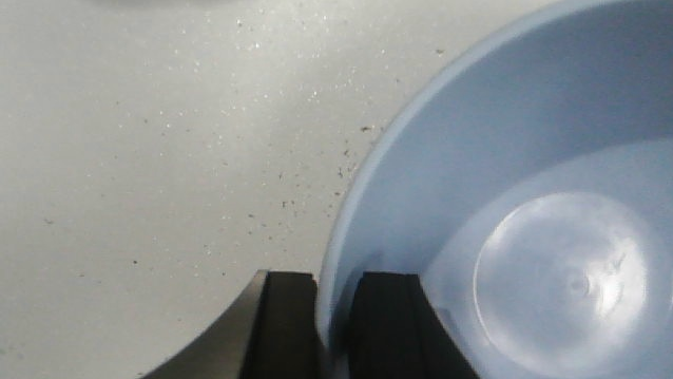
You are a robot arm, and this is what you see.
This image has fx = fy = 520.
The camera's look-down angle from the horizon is 81°.
